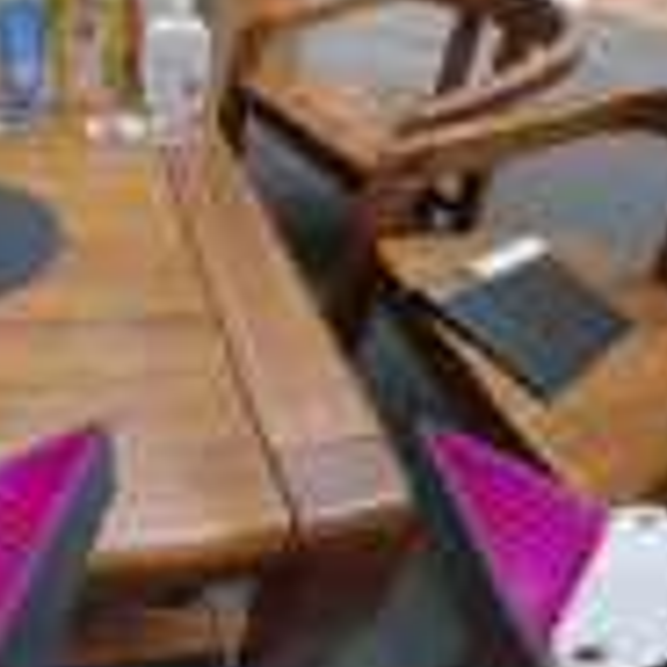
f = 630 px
[request] Say how far the point at (518, 387) is from the wooden table at (141, 337).
[reply] 18.2 inches
[request] What distance separates the wooden table at (141, 337) from the camera?
[reply] 18.3 inches
[request] The point at (540, 279) — depth?
[reply] 36.0 inches
